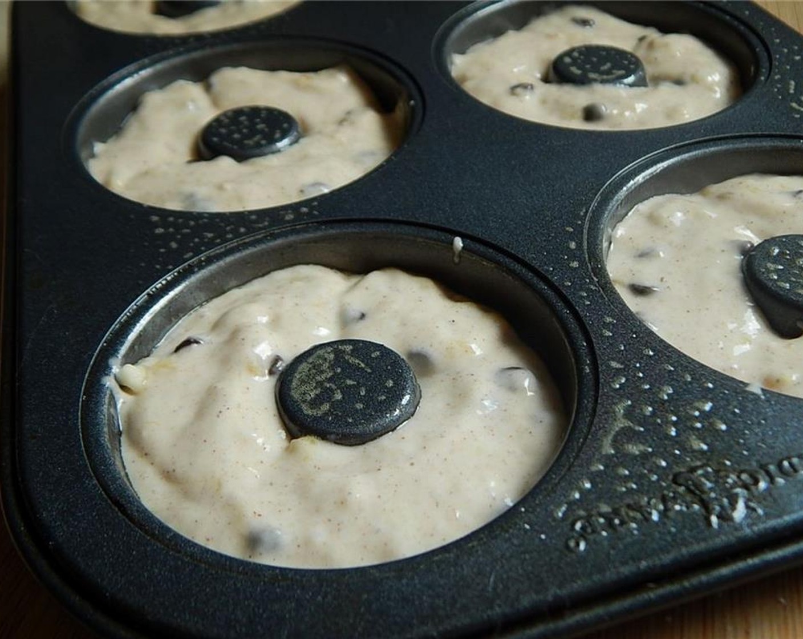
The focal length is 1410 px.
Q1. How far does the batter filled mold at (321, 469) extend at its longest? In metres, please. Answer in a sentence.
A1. Measured along its longest side, the batter filled mold at (321, 469) is about 0.089 m.

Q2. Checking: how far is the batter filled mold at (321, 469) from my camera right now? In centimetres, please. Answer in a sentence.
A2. The distance between the lens and the batter filled mold at (321, 469) is 24.0 cm.

